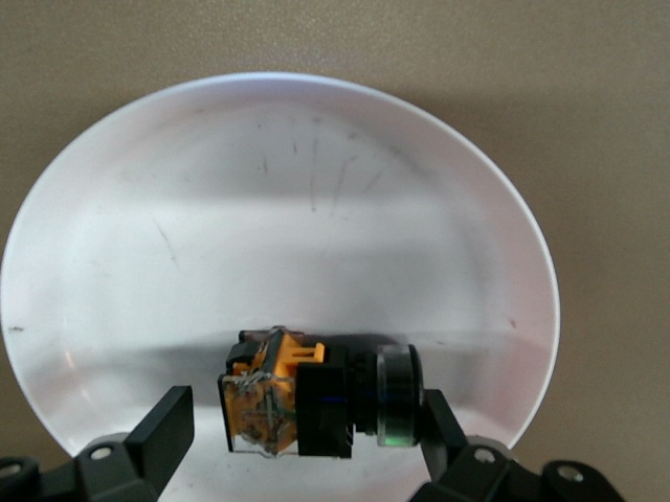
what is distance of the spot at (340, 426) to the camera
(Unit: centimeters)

Estimated at 13.2 centimeters.

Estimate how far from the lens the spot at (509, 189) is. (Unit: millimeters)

Estimated at 116 millimeters.

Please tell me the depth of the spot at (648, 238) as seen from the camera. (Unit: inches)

5.6 inches or so.

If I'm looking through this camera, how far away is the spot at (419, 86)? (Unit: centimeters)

Somewhere near 12.3 centimeters.

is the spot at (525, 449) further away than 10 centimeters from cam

yes

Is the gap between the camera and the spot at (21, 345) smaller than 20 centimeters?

yes

